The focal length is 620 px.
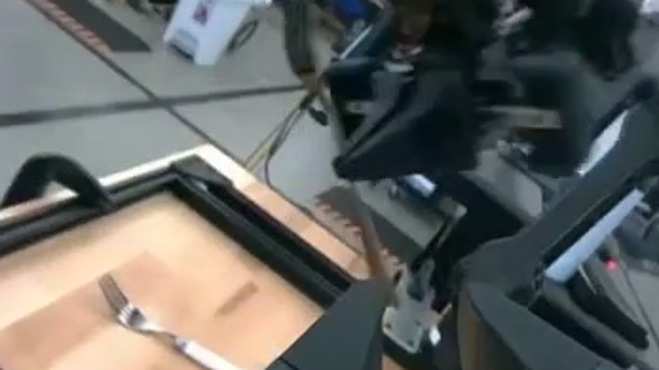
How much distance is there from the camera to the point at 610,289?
1118mm

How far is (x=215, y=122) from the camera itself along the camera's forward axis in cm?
331.6

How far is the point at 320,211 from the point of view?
3.142m

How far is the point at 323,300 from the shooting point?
680 millimetres

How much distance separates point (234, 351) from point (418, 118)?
0.975 ft

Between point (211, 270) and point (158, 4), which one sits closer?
point (211, 270)

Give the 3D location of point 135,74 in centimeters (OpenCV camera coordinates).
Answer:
(-100.1, -57.0, 326.7)

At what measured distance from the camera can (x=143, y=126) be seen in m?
2.832

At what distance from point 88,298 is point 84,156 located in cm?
201.7

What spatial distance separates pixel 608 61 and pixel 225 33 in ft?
12.117

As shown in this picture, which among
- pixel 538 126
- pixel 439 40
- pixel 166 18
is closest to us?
pixel 538 126

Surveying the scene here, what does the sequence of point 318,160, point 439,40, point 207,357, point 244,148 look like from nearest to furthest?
point 439,40, point 207,357, point 244,148, point 318,160

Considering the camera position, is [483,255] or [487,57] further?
[483,255]

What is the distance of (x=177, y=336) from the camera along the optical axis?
0.504 meters

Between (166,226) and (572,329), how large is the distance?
0.722 metres

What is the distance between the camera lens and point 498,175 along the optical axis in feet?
3.363

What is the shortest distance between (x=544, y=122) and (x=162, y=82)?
10.752ft

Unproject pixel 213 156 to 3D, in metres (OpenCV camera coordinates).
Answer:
(-0.151, -0.037, 0.823)

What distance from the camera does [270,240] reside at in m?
0.712

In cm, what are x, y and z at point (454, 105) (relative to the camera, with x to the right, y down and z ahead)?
(6.9, -4.4, 33.8)

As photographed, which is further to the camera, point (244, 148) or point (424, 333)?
point (244, 148)

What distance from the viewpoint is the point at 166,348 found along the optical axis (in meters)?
0.492

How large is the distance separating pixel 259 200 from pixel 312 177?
2.624m
